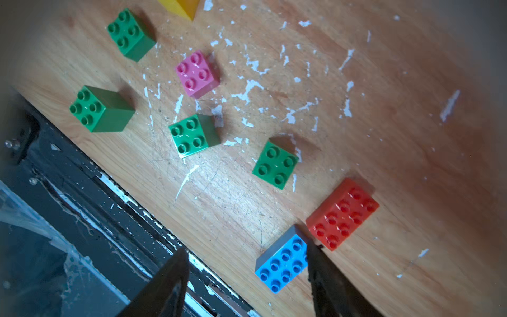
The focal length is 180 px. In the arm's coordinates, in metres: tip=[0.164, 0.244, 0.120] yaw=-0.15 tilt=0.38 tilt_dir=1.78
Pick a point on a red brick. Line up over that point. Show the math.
Red brick: at (342, 214)
Going straight down, the gripper lands at: (263, 193)
Gap right in the image ≈ 0.077 m
Gap up in the image ≈ -0.011 m
Image right, in the arm's axes = (cos(yaw), sin(yaw)) = (cos(-0.15), sin(-0.15)) = (0.989, -0.149)
Image up, in the arm's axes = (-sin(yaw), cos(yaw)) = (0.149, 0.989)
Move = gap right × image right + gap up × image up = 0.077 × (0.989, -0.149) + (-0.011) × (0.149, 0.989) = (0.075, -0.022) m
Goal = tip + move = (0.164, 0.244) + (0.075, -0.022) = (0.239, 0.222) m
Distance to move = √(0.075² + (-0.022)²) = 0.078 m
Lined up to begin with (within 0.02 m)? 0.078 ≥ 0.02, so no
